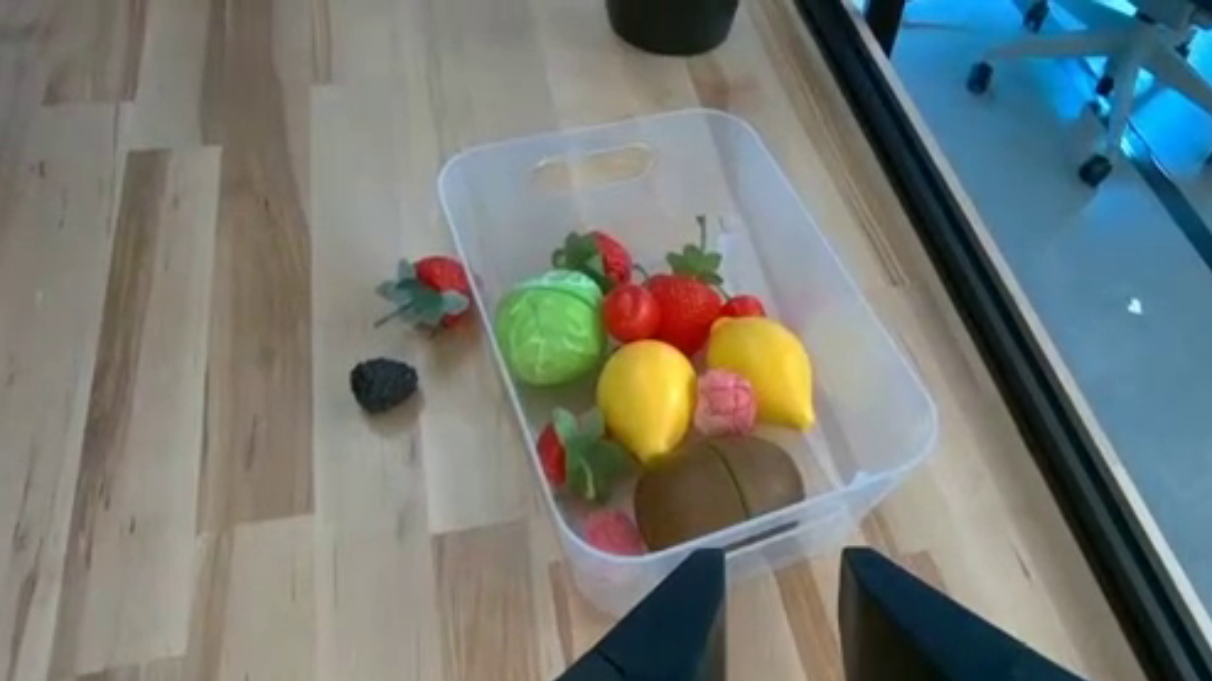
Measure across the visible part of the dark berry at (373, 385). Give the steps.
Real span ≈ 2.6 cm
Edges: (350, 385), (416, 385)
Span in the image = 416 − 350 = 66 px
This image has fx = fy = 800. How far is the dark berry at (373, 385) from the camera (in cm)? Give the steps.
Distance from the camera = focal length × real span ÷ span in the image = 800 × 2.6 ÷ 66 = 31.5 cm
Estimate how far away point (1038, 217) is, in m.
1.750
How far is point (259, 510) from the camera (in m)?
0.317
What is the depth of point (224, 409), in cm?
33.8
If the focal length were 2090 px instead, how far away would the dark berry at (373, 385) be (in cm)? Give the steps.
Distance from the camera = focal length × real span ÷ span in the image = 2090 × 2.6 ÷ 66 = 82.3 cm
